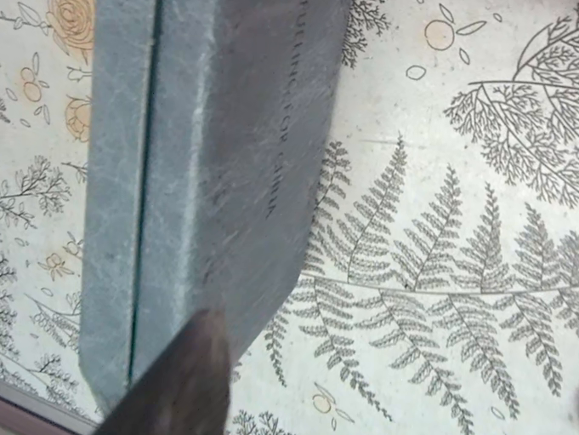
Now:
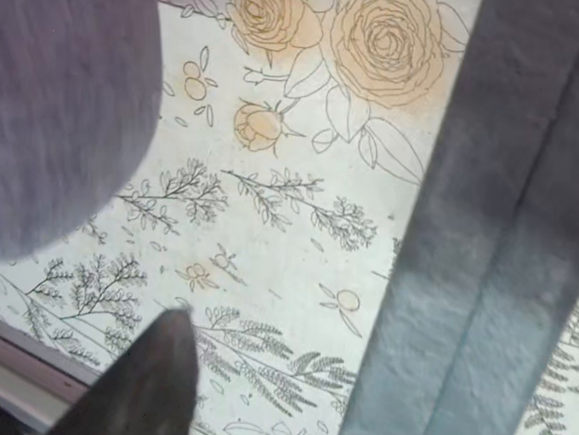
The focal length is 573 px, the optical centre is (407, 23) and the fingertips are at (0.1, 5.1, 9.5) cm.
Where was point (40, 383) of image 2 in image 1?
out of view
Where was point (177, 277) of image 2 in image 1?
[40, 269]
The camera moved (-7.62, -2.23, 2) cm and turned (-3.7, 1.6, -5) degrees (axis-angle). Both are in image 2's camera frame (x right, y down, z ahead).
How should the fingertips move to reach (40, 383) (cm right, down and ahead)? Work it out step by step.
In image 1: out of view, so can't triangulate
Depth by eye ≈ 24.2 cm
Right of the camera ≈ -15.6 cm
Down from the camera ≈ 14.2 cm
From the fingertips = (right, down, depth) − fingertips = (-15.6, 14.2, 24.2) − (0.1, 5.1, 9.5) = (-15.7, 9.1, 14.7) cm
Is that point where the fingertips would close? no
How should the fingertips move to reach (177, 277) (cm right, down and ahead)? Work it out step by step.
In image 1: (40, 269)
Lens distortion: small
With the camera's turn undone = (40, 269) rotated by (3.7, -1.6, 5) degrees = (8, 197)
Parallax in x = 8 − 177 = -169 px
Pixels from centre = 8 − 407 = -399 px
Depth = (focal length × move right − pixels from centre × move ahead) / parallax = (573 × (-7.62) − (-399) × 2) / (-169) = (-4366.26 − (-798)) / (-169) = -3568.26 / (-169) = 21.1 cm
Right of the camera ≈ -8.5 cm
Down from the camera ≈ 8.7 cm
From the fingertips = (right, down, depth) − fingertips = (-8.5, 8.7, 21.1) − (0.1, 5.1, 9.5) = (-8.6, 3.6, 11.6) cm
Is that point where the fingertips would close? no
